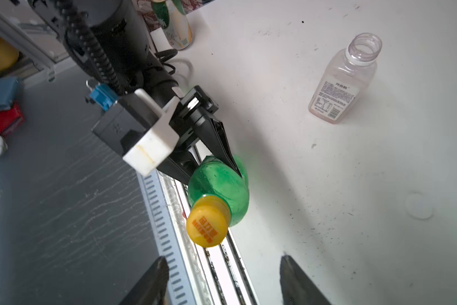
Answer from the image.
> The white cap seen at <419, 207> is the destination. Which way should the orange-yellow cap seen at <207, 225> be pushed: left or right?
right
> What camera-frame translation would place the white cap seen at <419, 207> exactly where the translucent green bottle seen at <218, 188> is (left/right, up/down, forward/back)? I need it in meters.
0.338 to the left, 0.054 up, 0.153 back
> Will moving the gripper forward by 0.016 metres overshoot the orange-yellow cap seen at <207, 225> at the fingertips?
no
